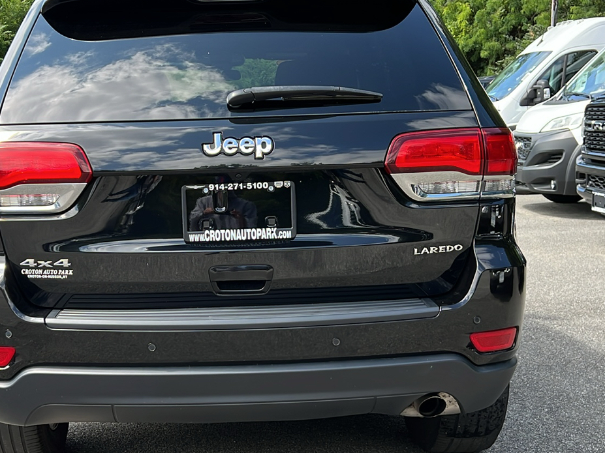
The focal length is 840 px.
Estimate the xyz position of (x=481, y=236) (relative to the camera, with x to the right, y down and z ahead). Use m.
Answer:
(0.58, 0.03, 2.81)

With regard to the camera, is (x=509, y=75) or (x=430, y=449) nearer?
(x=430, y=449)

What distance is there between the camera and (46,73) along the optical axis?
2709 mm

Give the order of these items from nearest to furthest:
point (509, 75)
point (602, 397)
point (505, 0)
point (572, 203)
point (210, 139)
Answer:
1. point (210, 139)
2. point (602, 397)
3. point (572, 203)
4. point (509, 75)
5. point (505, 0)

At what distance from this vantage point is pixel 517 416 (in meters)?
3.92

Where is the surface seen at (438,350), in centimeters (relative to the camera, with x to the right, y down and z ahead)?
(43, 40, 273)

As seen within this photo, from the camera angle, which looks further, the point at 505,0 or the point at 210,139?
the point at 505,0

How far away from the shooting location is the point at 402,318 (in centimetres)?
266

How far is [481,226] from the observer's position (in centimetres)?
280

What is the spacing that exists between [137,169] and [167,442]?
150cm

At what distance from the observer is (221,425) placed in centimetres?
377

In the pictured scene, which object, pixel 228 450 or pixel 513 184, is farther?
pixel 228 450

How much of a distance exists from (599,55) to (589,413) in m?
8.36

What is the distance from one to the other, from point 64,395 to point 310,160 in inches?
42.1

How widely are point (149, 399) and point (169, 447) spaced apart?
1023mm

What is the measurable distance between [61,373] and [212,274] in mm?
565

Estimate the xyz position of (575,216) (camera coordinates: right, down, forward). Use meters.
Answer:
(3.31, -0.12, 10.58)

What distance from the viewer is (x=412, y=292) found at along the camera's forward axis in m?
2.75

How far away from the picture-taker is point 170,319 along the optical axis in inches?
101

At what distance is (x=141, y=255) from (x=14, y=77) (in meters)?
0.75

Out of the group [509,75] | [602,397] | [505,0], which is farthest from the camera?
[505,0]

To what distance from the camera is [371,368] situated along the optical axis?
265 cm

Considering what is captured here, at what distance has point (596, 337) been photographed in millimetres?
5212
